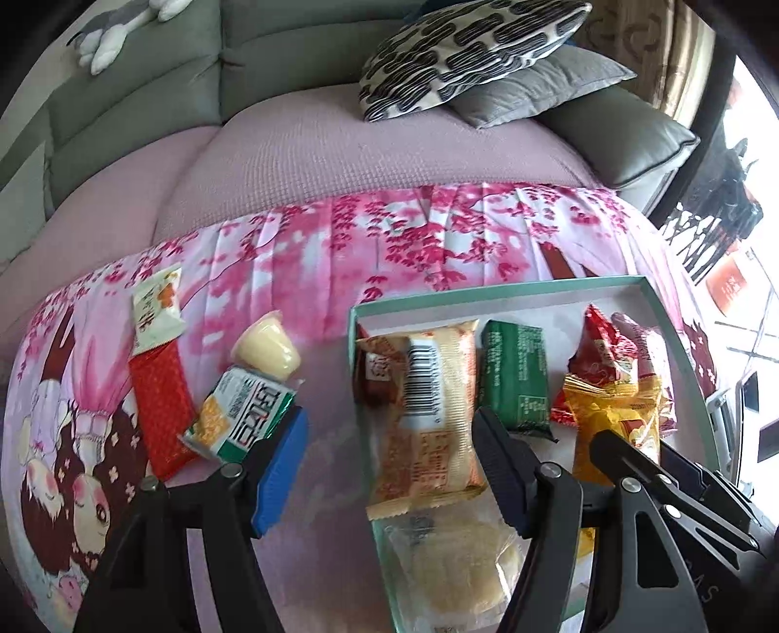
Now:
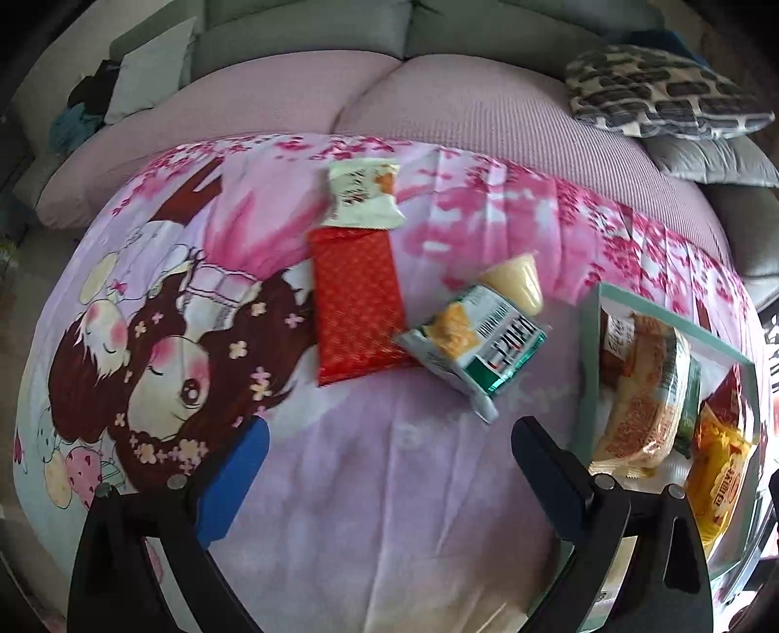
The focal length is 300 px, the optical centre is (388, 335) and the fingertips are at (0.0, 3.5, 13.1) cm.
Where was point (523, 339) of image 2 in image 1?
[269, 407]
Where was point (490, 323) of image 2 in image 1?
[237, 403]
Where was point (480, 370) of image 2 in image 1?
[231, 451]
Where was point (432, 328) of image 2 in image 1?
[197, 424]
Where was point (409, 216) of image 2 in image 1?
[190, 317]
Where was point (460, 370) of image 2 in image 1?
[216, 456]
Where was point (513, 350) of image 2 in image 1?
[260, 421]
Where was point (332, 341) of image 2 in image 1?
[153, 452]
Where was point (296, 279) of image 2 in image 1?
[130, 407]
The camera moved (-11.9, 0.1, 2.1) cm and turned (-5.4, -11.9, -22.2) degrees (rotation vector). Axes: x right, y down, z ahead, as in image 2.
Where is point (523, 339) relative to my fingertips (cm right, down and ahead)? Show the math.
Match in image 1: (269, 407)
Lens distortion: too large to triangulate
Depth by eye ≈ 15.6 cm
Right of the camera ≈ 7.6 cm
Down from the camera ≈ 0.2 cm
From the fingertips = (right, down, depth) − fingertips = (7.6, 0.2, 15.6) − (0.0, 3.5, 13.1) = (7.6, -3.3, 2.5) cm
Between the fingers? no
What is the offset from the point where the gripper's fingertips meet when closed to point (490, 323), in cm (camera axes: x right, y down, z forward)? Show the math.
Match in image 1: (237, 403)
Lens distortion: too large to triangulate
Depth by eye ≈ 16.0 cm
Right of the camera ≈ 5.6 cm
Down from the camera ≈ -0.7 cm
From the fingertips = (right, down, depth) − fingertips = (5.6, -0.7, 16.0) − (0.0, 3.5, 13.1) = (5.6, -4.2, 2.9) cm
Between the fingers? no
